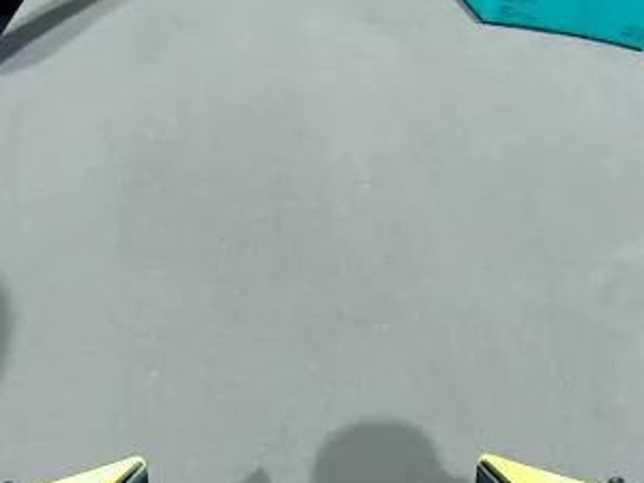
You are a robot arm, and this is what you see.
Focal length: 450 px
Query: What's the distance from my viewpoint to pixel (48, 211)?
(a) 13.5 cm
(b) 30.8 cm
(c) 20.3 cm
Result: (b)
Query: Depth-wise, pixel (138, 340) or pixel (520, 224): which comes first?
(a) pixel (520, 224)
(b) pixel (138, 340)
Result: (b)
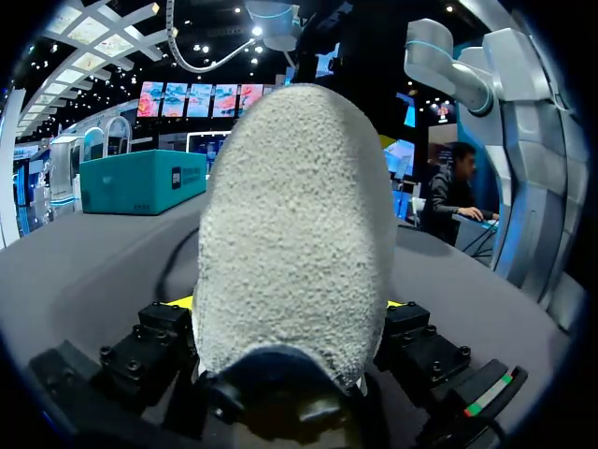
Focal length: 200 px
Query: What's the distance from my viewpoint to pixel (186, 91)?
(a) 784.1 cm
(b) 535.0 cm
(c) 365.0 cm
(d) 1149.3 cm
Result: (c)
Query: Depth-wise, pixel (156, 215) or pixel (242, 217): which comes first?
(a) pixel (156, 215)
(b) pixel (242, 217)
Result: (b)
